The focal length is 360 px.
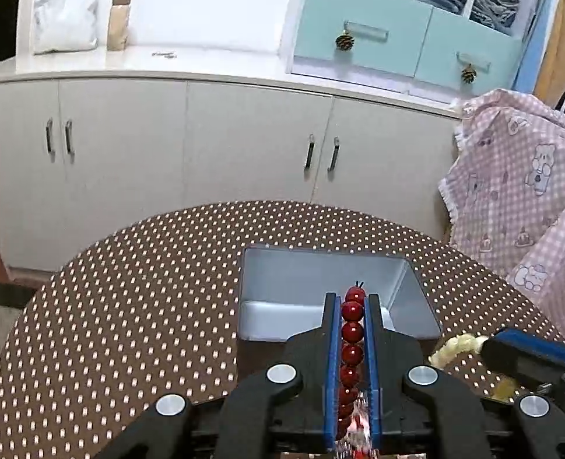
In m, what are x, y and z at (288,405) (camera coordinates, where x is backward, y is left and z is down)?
(-0.074, 0.000, 0.039)

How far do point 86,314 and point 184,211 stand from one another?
185mm

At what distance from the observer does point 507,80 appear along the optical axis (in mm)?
924

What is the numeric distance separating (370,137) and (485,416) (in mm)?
940

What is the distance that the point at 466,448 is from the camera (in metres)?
0.051

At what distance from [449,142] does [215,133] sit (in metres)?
0.666

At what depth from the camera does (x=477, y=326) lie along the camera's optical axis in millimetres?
318

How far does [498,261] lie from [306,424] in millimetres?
925

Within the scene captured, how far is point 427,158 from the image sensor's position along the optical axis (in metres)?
0.984

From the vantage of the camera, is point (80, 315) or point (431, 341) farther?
point (80, 315)

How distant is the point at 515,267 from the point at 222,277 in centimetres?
67.8

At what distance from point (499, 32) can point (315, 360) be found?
1.183m

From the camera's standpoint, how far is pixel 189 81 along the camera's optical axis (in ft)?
2.656

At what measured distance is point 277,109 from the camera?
0.872 metres

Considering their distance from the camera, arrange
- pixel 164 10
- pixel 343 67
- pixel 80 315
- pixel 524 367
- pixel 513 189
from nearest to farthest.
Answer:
pixel 524 367, pixel 80 315, pixel 513 189, pixel 343 67, pixel 164 10

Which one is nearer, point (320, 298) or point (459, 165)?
point (320, 298)

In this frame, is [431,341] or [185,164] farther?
[185,164]

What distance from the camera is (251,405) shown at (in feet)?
0.233

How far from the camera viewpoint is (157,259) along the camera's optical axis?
0.350 meters

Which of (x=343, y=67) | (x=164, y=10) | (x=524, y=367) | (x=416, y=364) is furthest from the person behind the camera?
(x=164, y=10)

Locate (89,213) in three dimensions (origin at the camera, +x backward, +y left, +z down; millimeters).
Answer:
(-976, 586, -41)

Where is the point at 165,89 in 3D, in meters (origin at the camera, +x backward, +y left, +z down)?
(-0.812, 0.300, -0.335)

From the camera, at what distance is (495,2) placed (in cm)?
84.1
